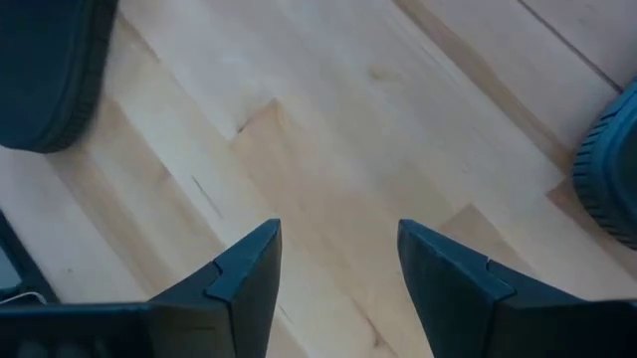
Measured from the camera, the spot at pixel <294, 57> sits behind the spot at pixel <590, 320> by 15.7cm.
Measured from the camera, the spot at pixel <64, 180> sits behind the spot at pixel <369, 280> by 5.4cm.
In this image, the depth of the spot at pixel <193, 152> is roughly 21.6cm.
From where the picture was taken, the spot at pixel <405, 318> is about 18.5cm away.
